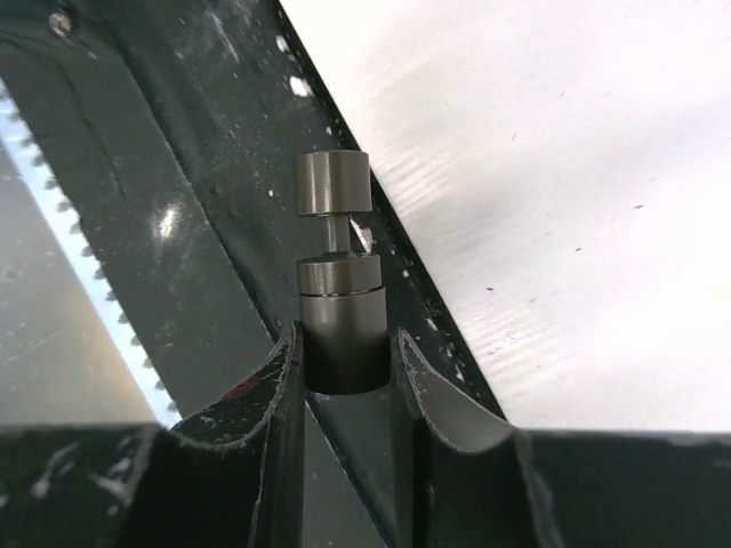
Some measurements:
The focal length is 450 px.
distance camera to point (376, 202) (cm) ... 17.6
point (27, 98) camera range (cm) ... 18.5
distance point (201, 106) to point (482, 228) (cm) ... 12.2
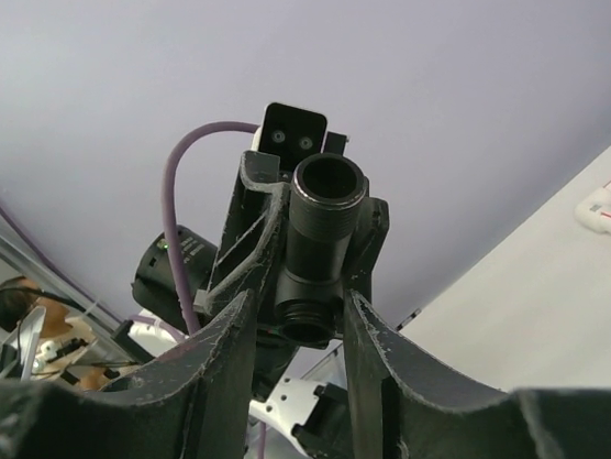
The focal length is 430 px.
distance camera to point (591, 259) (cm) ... 51.2
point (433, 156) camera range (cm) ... 68.5
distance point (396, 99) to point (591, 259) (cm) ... 34.3
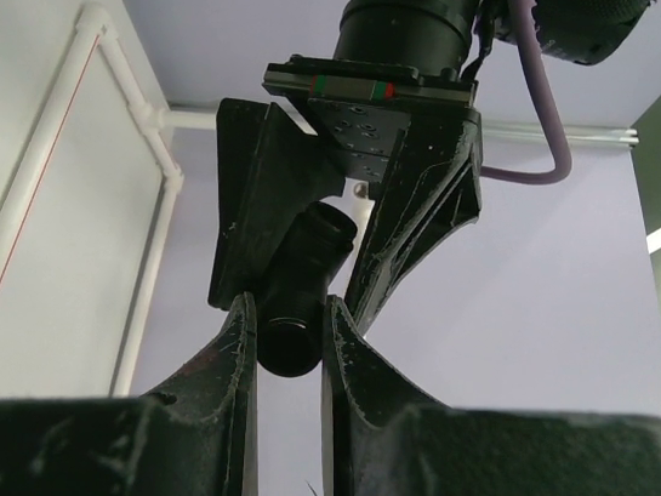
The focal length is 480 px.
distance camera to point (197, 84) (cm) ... 94.0
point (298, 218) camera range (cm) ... 16.5
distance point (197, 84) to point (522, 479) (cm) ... 101.2
